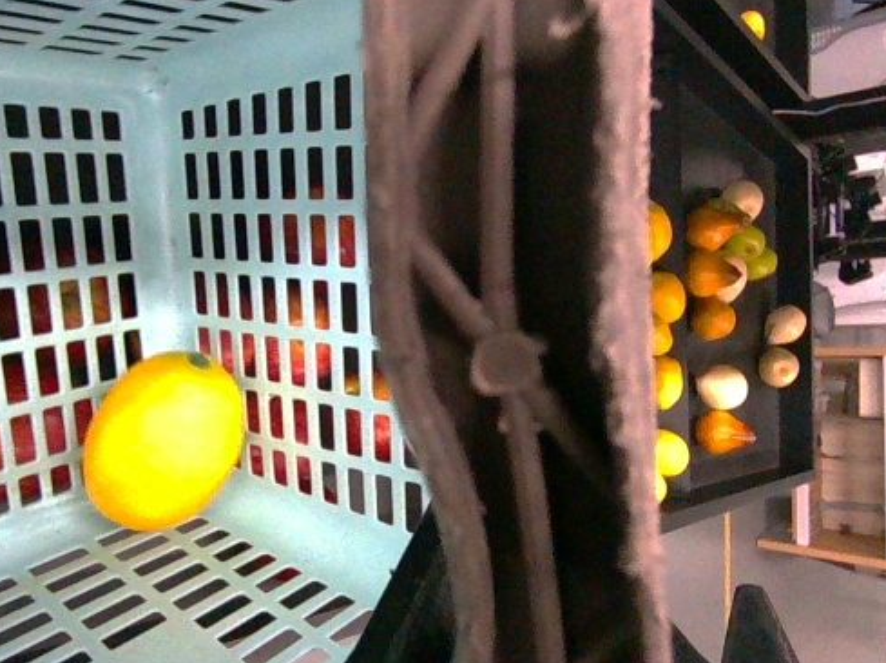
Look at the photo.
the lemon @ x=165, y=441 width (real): 6.4 cm
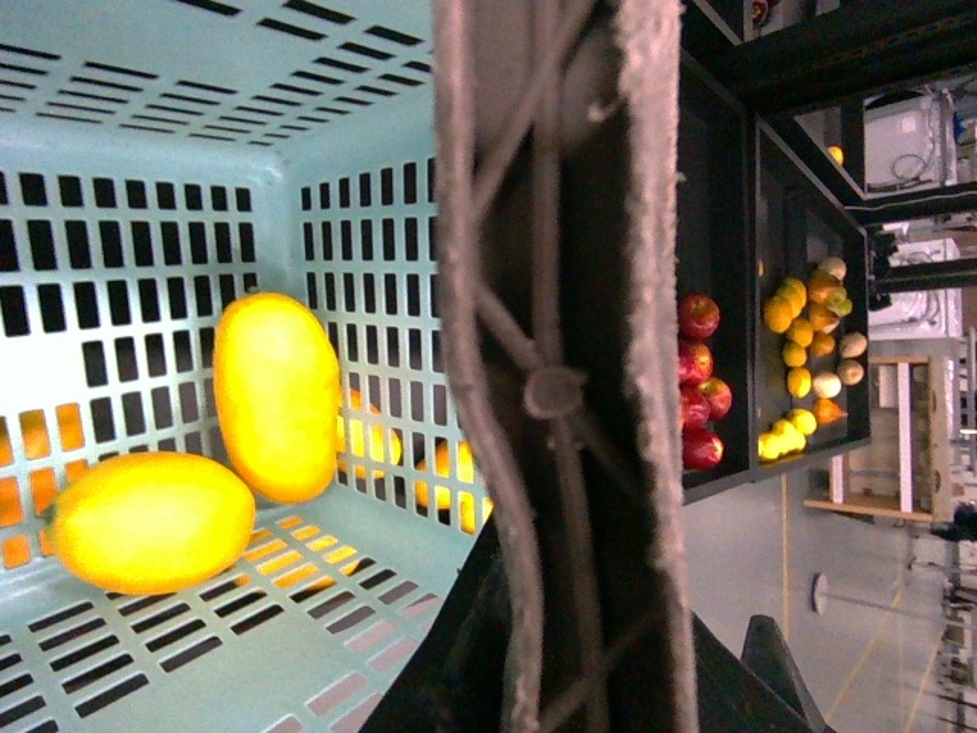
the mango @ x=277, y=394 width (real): 6.0 cm
